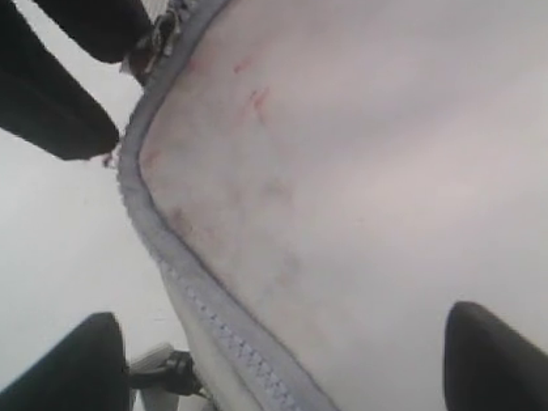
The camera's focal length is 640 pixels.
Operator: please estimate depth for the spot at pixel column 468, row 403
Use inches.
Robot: 4.1 in
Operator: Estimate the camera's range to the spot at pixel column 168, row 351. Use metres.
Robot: 0.263 m
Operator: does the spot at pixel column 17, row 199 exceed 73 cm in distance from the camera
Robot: No
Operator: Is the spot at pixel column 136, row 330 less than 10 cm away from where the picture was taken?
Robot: No
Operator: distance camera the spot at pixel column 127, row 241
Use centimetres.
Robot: 28.3 cm
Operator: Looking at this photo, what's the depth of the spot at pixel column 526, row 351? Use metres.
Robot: 0.095 m
